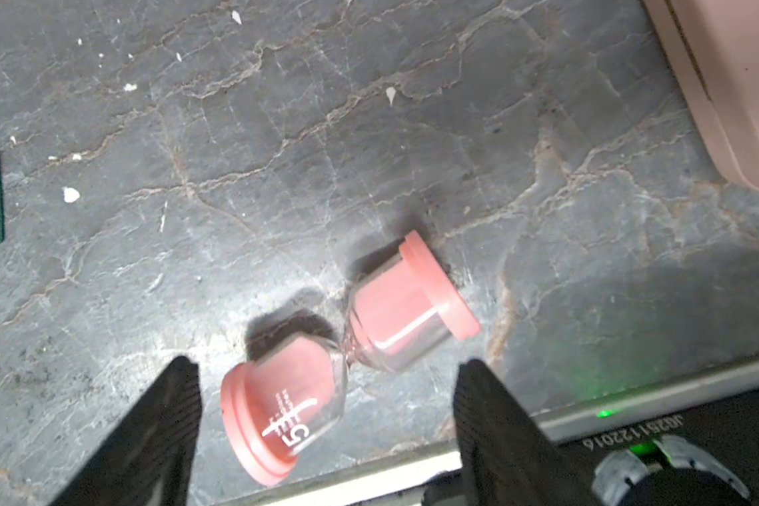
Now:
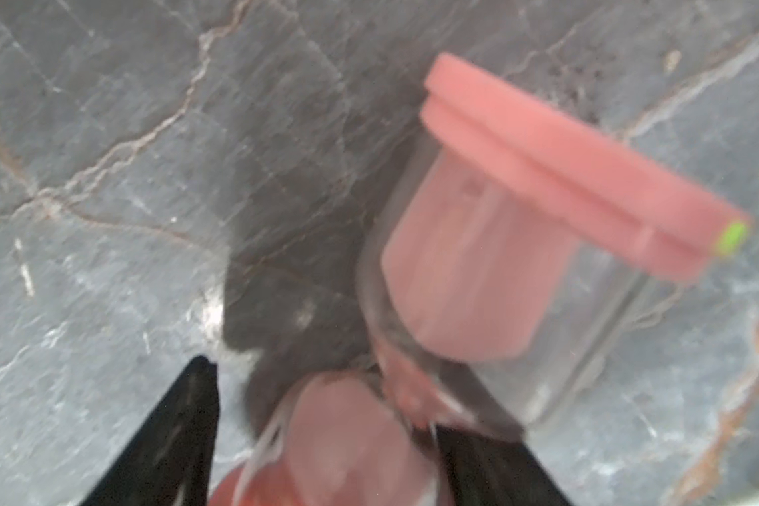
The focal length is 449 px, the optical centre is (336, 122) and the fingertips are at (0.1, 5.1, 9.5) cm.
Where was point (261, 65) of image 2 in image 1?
[304, 159]
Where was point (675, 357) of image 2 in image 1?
[451, 349]
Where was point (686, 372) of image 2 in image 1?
[454, 359]
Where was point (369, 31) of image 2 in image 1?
[352, 160]
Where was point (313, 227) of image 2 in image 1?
[305, 237]
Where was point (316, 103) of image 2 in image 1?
[322, 182]
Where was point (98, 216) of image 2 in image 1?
[209, 202]
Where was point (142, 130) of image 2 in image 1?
[244, 170]
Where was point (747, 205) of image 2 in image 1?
[488, 282]
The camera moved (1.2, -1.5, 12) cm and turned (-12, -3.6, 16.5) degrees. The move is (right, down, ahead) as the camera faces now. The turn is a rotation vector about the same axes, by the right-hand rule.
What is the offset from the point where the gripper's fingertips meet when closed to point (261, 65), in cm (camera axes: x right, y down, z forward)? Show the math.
Match in image 1: (304, 159)
Lens distortion: small
Without the rotation = (304, 159) rotated by (12, 3.6, -16.5) degrees = (330, 69)
Parallax in x = 330 - 261 = 69 px
Pixels from centre = 330 - 336 = -6 px
Depth = (focal length * move right - pixels from centre * move ahead) / parallax = (449 * 1.2 - (-6) * 12) / 69 = (538.8 - (-72)) / 69 = 610.8 / 69 = 8.9 cm
Right of the camera = (x - centre x) * depth / focal length = (261 - 336) * 8.9 / 449 = -1.5 cm
Down from the camera = (y - centre y) * depth / focal length = (65 - 122) * 8.9 / 449 = -1.1 cm
From the fingertips = (right, down, depth) - fingertips = (-1.5, -1.1, 8.9) - (0.1, 5.1, 9.5) = (-1.6, -6.2, -0.6) cm
Would the fingertips close on that exact spot? no
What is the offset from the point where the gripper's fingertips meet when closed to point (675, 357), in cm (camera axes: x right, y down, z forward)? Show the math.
Match in image 1: (451, 349)
Lens distortion: small
Without the rotation = (451, 349) rotated by (12, 3.6, -16.5) degrees = (516, 203)
Parallax in x = 516 - 675 = -159 px
Pixels from centre = 516 - 336 = 180 px
Depth = (focal length * move right - pixels from centre * move ahead) / parallax = (449 * 1.2 - 180 * 12) / (-159) = (538.8 - 2160) / (-159) = -1621.2 / (-159) = 10.2 cm
Right of the camera ≈ 7.8 cm
Down from the camera ≈ 5.0 cm
From the fingertips = (right, down, depth) - fingertips = (7.8, 5.0, 10.2) - (0.1, 5.1, 9.5) = (7.7, -0.1, 0.7) cm
Would the fingertips close on that exact spot? no
